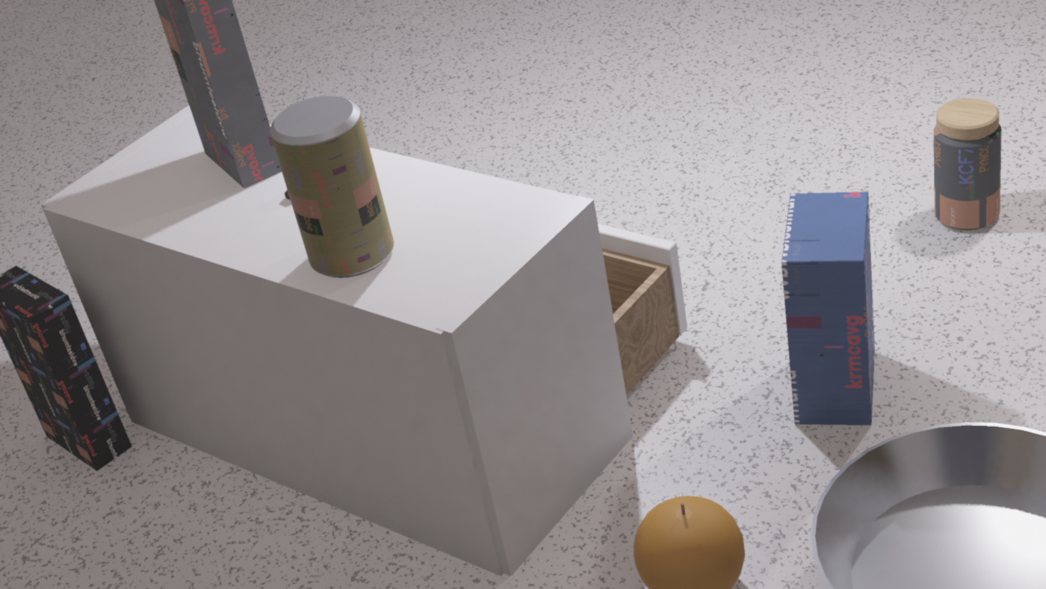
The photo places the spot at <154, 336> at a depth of 1.3 m.
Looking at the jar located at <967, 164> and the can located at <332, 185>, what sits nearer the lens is the can.
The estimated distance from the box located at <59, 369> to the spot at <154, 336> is 0.1 m.
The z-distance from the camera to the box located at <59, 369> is 1.3 m.
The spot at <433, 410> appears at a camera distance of 1.1 m.
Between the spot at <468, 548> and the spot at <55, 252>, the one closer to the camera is the spot at <468, 548>.
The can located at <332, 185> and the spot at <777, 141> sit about 0.7 m from each other.
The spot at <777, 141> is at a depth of 1.6 m.
